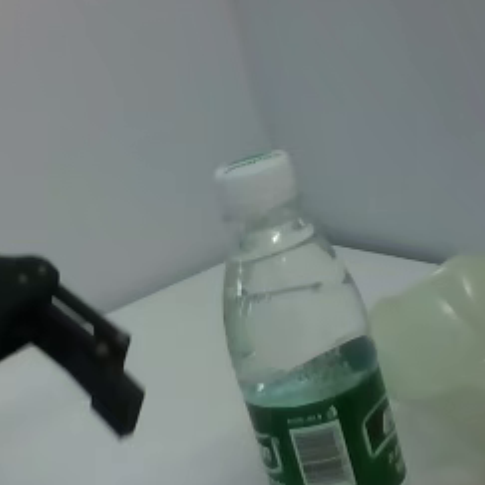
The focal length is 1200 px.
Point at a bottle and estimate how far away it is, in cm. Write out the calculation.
Position in the image: (302, 350)
Endpoints: (238, 379), (371, 345)
Size in pixels = √((371 − 238)² + (379 − 345)²) = 137 px
Actual size ≈ 5.7 cm
Distance = focal length × actual size ÷ size in pixels = 1200 × 5.7 ÷ 137 = 49.9 cm
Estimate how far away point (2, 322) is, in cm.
42.1
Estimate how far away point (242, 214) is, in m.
0.474
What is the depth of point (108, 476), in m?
0.685
